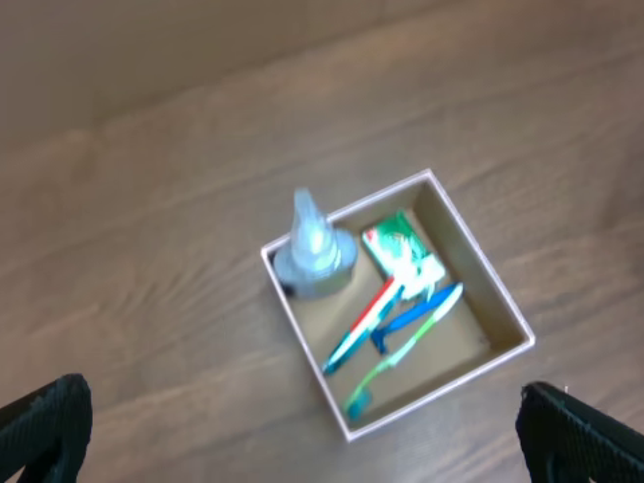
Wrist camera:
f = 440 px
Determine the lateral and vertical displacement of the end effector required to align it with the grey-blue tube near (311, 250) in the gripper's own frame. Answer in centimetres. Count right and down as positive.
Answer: [0.3, 9.2]
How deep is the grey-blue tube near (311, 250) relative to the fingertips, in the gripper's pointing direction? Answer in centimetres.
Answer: 25.1
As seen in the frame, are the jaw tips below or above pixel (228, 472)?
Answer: above
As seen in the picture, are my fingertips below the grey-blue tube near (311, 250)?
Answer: yes
